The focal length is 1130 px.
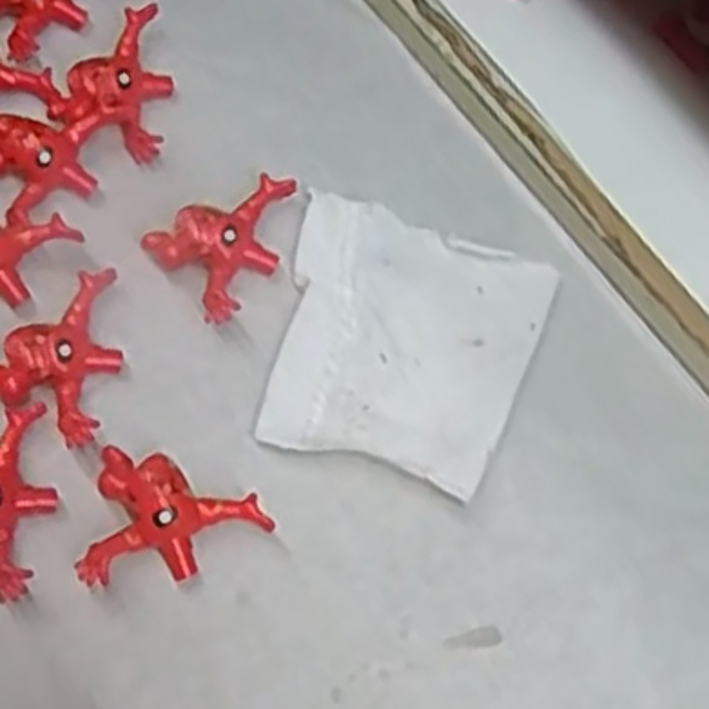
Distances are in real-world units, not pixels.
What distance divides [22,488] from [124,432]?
3.2 cm

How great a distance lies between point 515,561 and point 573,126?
0.427ft

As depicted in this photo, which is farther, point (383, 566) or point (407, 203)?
point (407, 203)

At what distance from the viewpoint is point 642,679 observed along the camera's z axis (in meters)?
0.312

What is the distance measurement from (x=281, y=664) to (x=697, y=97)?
0.208 m

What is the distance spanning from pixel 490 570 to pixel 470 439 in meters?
0.035

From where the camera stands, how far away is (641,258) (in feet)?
1.103

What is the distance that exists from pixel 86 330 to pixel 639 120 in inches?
7.01

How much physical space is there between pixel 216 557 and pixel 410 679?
0.058 metres

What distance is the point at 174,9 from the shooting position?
35.2 cm

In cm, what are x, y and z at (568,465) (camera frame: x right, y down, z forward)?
(5.9, 3.0, 32.7)

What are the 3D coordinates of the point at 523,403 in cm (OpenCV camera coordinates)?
(4.7, 1.3, 32.9)

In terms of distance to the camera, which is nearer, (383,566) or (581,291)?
(383,566)

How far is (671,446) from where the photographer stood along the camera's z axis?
0.336 meters

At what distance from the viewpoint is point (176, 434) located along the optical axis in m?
0.311

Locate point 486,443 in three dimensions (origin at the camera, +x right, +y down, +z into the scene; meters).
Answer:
(0.036, 0.024, 0.321)

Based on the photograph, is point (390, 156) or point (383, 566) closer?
point (383, 566)

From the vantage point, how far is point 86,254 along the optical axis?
31.7 cm

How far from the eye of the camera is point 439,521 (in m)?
0.315

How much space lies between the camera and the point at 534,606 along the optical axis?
31.4cm

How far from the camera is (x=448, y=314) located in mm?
332
